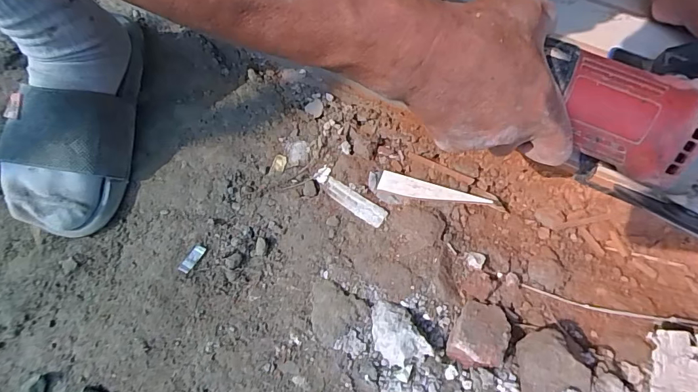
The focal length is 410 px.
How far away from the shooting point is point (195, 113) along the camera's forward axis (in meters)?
0.460

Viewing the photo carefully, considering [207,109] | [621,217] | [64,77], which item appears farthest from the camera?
[207,109]

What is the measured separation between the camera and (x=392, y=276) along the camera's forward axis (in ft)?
1.257

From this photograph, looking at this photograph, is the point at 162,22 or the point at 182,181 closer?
the point at 182,181

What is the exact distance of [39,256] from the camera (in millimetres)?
385

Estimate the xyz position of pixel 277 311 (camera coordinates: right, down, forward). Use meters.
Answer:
(-0.065, 0.106, 0.375)

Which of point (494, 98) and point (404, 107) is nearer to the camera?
point (494, 98)

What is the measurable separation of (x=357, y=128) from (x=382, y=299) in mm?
192

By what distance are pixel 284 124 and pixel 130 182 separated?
17.0 centimetres

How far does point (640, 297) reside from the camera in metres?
0.382

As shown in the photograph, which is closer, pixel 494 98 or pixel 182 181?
pixel 494 98

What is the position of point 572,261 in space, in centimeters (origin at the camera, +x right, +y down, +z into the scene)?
(21.9, 6.4, 40.1)

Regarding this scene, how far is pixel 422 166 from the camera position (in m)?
0.436

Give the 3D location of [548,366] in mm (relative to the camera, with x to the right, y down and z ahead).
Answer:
(158, 135, 324)

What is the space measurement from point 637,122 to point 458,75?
12.2cm

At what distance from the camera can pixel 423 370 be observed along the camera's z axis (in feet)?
1.132

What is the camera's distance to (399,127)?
44.7 centimetres

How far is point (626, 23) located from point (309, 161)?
336 mm

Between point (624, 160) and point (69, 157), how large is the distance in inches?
17.54

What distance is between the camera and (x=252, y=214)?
0.422m

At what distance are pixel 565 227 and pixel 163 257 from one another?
1.305 ft

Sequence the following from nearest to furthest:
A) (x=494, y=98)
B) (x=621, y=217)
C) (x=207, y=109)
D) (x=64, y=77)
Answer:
(x=494, y=98)
(x=64, y=77)
(x=621, y=217)
(x=207, y=109)

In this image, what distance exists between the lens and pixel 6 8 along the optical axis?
31.4 cm
